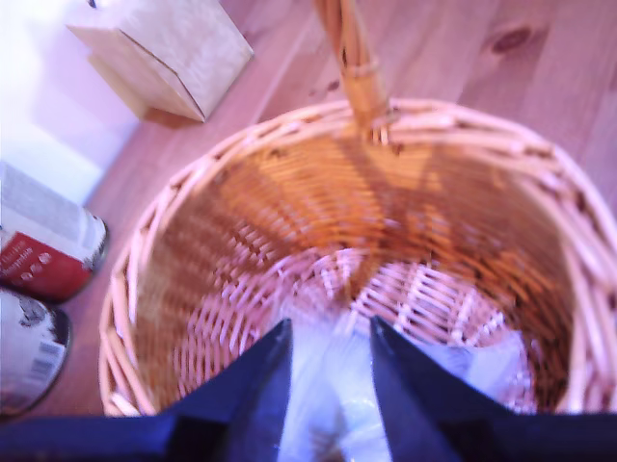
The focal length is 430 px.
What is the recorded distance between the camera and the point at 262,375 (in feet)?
0.313

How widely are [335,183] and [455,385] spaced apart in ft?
0.551

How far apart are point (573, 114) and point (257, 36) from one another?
34.4 centimetres

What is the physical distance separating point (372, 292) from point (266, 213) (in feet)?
0.274

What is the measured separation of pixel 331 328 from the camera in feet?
0.912

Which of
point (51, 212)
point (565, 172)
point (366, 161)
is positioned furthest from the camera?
point (51, 212)

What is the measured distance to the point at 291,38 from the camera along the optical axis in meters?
0.458

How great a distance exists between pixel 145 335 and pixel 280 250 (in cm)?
11.0

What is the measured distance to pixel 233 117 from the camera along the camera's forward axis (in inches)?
17.34

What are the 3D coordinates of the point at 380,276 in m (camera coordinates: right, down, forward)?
(0.042, 0.026, 0.278)

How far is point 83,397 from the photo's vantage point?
1.166ft

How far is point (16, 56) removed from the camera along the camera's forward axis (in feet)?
1.352

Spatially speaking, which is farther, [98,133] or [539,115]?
[98,133]

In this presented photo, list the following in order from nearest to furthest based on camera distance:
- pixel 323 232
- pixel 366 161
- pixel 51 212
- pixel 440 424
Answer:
pixel 440 424 < pixel 366 161 < pixel 323 232 < pixel 51 212

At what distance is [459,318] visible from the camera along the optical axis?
0.245 metres

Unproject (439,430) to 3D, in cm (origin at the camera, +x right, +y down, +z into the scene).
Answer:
(2.1, 3.3, 7.4)

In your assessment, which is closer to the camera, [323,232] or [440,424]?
[440,424]

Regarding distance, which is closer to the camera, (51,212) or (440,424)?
(440,424)

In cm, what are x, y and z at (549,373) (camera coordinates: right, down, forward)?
(11.2, 6.6, 20.9)

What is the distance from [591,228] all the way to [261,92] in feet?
1.195

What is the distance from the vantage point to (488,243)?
21.4 centimetres

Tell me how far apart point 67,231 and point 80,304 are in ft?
0.232

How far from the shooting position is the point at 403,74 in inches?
14.33
